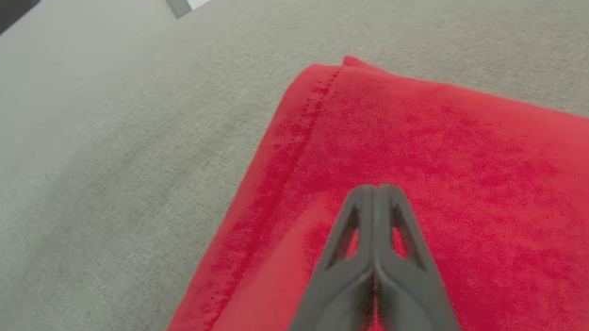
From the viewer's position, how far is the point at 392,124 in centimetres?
18.5

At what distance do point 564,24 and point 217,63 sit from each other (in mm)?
231

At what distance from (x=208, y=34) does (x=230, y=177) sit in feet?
0.632

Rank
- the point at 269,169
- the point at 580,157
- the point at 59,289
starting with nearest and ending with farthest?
the point at 580,157 < the point at 269,169 < the point at 59,289

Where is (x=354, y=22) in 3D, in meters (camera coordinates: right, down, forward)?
(0.040, -0.094, 0.300)

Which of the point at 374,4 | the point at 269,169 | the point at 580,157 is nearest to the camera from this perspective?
the point at 580,157

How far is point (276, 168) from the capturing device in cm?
19.5

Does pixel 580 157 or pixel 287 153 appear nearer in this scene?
pixel 580 157

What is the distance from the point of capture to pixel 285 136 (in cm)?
20.1

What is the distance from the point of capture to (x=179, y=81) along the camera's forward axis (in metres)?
0.348

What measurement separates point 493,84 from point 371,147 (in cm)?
6.5

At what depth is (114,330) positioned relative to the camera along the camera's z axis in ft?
0.681

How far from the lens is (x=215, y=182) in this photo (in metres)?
0.245

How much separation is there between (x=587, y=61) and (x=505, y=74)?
0.118 ft

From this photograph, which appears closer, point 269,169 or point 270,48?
point 269,169

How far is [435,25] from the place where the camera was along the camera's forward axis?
0.251m

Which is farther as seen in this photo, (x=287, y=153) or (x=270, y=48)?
(x=270, y=48)

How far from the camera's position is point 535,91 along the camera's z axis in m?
0.180

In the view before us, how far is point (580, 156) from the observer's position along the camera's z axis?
15.3 centimetres

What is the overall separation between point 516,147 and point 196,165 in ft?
0.545

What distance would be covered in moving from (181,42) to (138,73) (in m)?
0.043

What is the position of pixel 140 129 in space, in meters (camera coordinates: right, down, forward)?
(-0.095, -0.023, 0.319)

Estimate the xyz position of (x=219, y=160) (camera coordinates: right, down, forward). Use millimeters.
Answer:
(-38, -3, 257)
